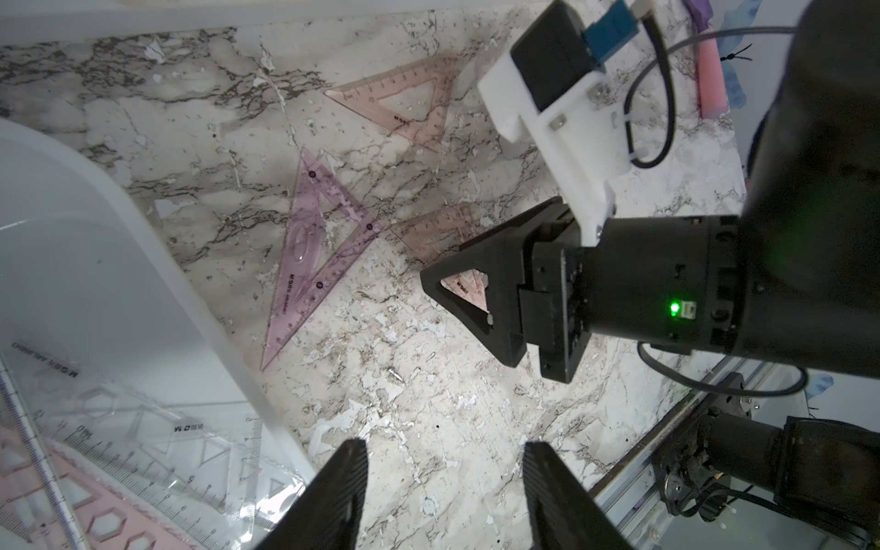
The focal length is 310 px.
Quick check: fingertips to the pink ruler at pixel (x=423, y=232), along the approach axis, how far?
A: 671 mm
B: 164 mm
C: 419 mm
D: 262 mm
B

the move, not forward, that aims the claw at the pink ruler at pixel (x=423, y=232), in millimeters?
15 mm to the left / 12 mm up.

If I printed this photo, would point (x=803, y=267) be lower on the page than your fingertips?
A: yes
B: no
B

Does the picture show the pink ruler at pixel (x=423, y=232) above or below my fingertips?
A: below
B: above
B

